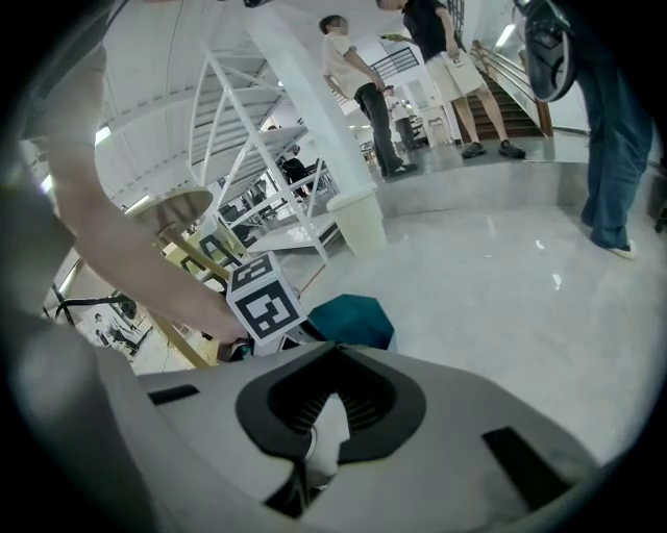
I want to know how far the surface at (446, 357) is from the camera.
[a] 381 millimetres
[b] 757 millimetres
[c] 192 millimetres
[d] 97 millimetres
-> a
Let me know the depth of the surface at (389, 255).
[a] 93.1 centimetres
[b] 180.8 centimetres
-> a
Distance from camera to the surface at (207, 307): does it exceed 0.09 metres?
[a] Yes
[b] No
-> a
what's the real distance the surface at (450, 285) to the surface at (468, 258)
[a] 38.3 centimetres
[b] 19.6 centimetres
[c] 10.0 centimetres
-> b
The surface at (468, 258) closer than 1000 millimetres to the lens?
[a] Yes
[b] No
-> a
